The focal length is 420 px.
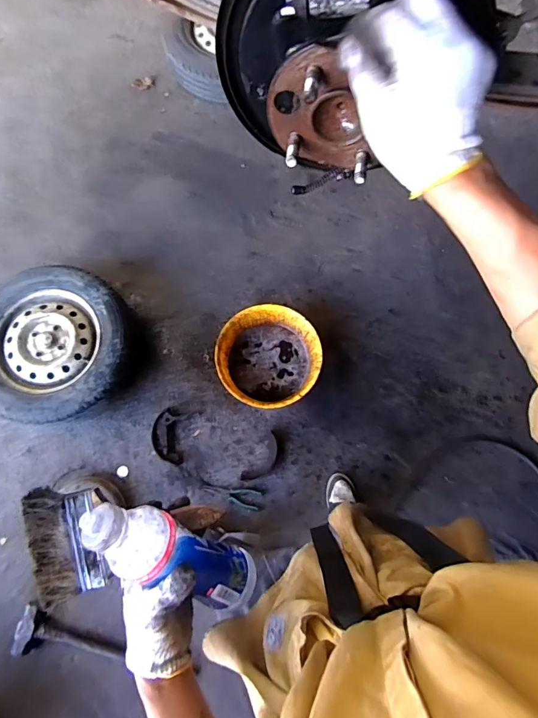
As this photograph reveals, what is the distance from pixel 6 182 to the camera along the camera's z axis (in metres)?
1.723

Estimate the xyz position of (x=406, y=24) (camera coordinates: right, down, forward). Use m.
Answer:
(0.091, -0.222, 0.277)

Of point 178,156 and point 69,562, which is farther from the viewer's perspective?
point 178,156

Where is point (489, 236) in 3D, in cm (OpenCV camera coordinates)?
(17.3, -9.6, 32.8)

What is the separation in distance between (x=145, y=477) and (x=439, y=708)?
1.332m

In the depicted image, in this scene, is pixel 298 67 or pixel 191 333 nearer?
pixel 298 67

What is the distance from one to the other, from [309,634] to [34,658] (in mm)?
1285

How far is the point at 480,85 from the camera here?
0.979 ft

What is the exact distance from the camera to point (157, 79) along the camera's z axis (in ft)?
6.075

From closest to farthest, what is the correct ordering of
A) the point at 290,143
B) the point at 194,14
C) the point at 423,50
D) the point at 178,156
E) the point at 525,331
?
the point at 423,50
the point at 525,331
the point at 290,143
the point at 194,14
the point at 178,156

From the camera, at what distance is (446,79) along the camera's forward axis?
0.280 m

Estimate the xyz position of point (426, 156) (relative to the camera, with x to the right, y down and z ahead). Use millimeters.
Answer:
(121, -155, 322)

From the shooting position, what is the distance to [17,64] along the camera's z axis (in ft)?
5.873

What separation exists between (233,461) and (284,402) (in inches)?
10.85

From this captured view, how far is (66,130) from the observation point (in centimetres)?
172.7

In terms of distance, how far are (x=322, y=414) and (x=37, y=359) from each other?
998 mm

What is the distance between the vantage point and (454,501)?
1.411 m

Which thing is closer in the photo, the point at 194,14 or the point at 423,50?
the point at 423,50

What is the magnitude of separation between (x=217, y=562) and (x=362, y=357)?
3.926 feet

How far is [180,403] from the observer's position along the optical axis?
150.1 cm

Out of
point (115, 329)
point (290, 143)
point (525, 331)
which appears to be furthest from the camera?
point (115, 329)

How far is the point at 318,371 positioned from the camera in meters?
1.394

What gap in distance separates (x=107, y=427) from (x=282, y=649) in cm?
117.7
